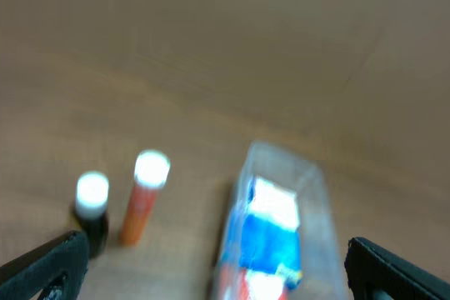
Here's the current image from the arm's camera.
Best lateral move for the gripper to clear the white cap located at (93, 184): right.
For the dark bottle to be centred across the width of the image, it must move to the right.
